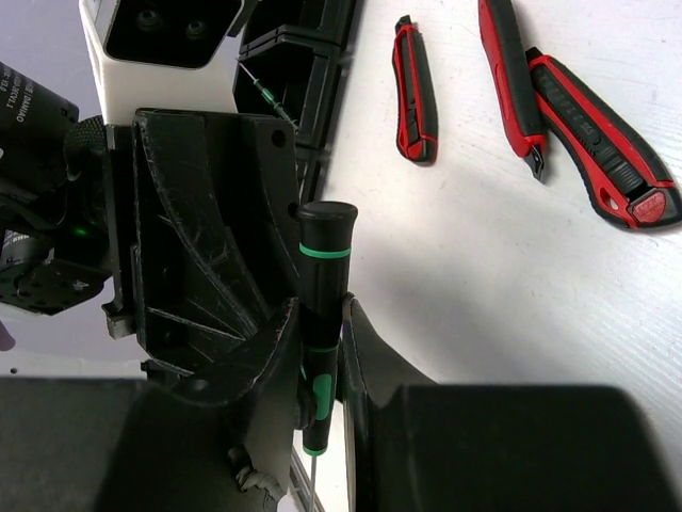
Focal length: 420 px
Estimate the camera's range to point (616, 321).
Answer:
approx. 245 millimetres
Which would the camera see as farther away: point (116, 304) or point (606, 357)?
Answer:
point (606, 357)
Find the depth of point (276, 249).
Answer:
approx. 178 millimetres
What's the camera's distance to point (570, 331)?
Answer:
approx. 264 millimetres
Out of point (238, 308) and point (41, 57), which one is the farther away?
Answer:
point (41, 57)
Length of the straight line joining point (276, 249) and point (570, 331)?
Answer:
approx. 201 millimetres
